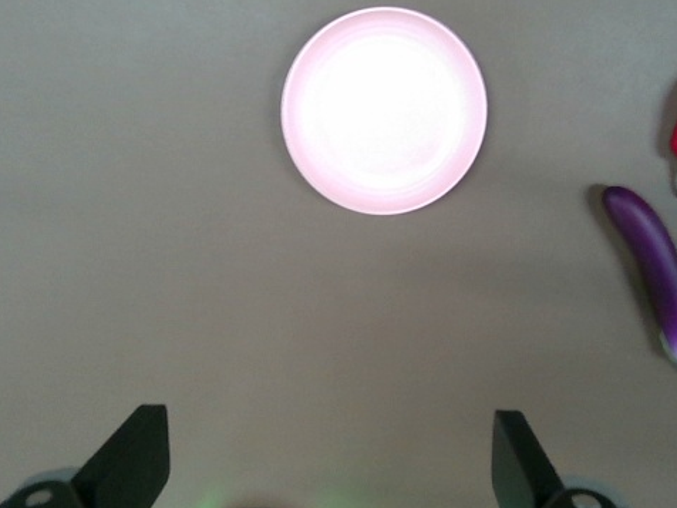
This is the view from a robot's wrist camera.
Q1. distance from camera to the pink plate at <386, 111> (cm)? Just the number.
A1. 54.5

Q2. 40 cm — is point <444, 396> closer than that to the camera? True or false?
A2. False.

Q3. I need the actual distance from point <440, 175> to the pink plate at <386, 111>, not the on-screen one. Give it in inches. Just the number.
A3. 3.3

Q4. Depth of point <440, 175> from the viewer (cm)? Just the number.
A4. 55.0

